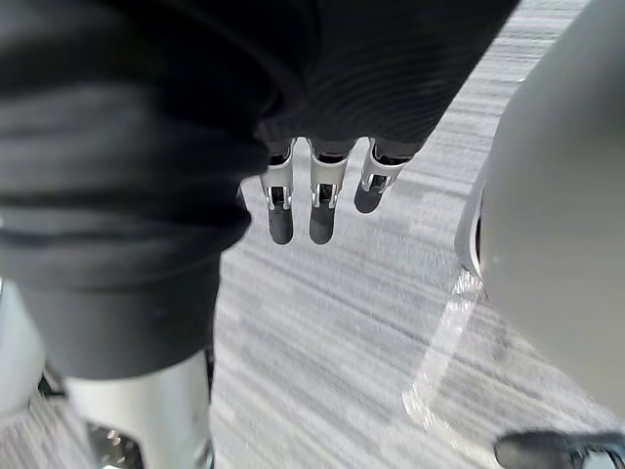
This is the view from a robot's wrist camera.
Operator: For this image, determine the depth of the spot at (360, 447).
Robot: 54.8 centimeters or so.
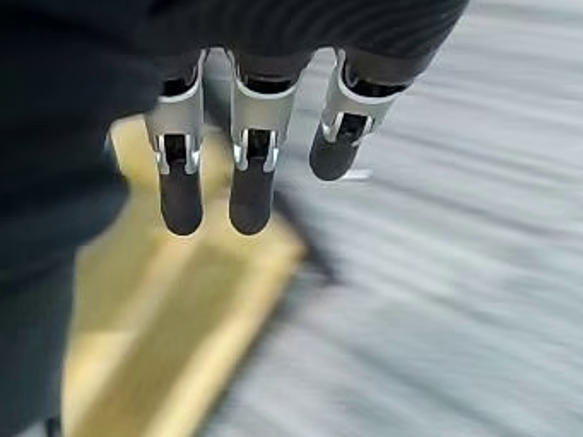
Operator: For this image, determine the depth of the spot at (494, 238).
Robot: 60.7 centimeters or so.
